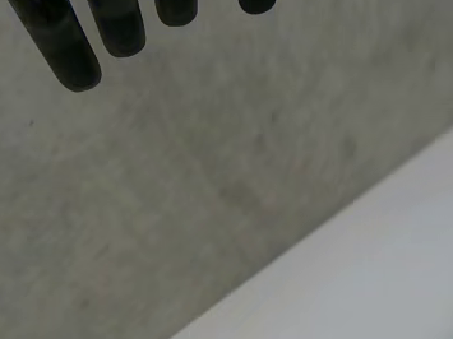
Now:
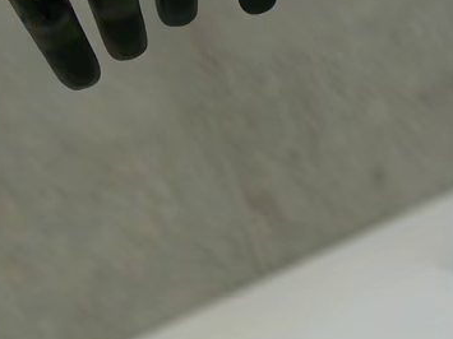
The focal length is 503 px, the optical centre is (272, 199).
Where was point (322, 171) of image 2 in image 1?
[290, 151]
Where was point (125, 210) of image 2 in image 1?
[97, 229]
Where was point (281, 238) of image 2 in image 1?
[264, 227]
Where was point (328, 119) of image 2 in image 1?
[286, 98]
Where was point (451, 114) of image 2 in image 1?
[405, 71]
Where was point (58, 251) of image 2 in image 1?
[34, 285]
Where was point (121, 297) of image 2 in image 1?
[111, 320]
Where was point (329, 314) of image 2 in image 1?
[328, 284]
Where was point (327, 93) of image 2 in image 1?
[279, 72]
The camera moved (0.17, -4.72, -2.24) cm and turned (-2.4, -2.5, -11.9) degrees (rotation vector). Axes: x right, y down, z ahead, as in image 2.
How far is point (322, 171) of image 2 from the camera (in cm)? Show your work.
Match in image 1: (290, 151)
Lens distortion: small
Without the rotation = (290, 151) rotated by (2.4, 2.5, 11.9) degrees = (324, 137)
Parallax in y = 137 - 171 = -34 px
Pixels from centre = 137 - 199 = -62 px
Depth = (focal length * move down - pixels from centre * move ahead) / parallax = (503 * (-4.72) - (-62) * (-2.24)) / (-34) = (-2374.16 - 138.88) / (-34) = -2513.04 / (-34) = 73.9 cm
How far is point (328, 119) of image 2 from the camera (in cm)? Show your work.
Match in image 1: (286, 98)
Lens distortion: small
Without the rotation = (286, 98) rotated by (2.4, 2.5, 11.9) degrees = (331, 83)
Parallax in y = 83 - 119 = -36 px
Pixels from centre = 83 - 199 = -116 px
Depth = (focal length * move down - pixels from centre * move ahead) / parallax = (503 * (-4.72) - (-116) * (-2.24)) / (-36) = (-2374.16 - 259.84) / (-36) = -2634 / (-36) = 73.2 cm
